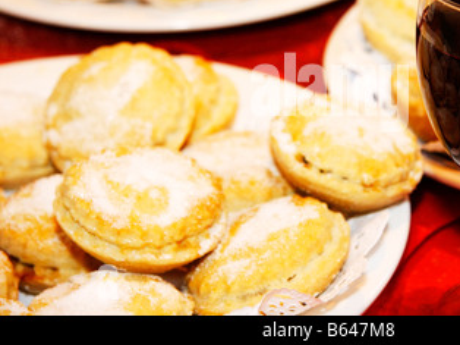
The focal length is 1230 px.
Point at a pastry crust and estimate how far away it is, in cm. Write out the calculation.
Position in the image: (141, 209)
Endpoints: (54, 200), (224, 219)
Size in the image = √((224 - 54)² + (219 - 200)²) = 171 px
Physical size ≈ 6.1 cm
Depth = focal length × physical size / size in the image = 1230 × 6.1 / 171 = 43.9 cm
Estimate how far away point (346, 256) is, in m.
0.458
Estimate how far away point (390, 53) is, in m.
0.574
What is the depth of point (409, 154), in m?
0.480
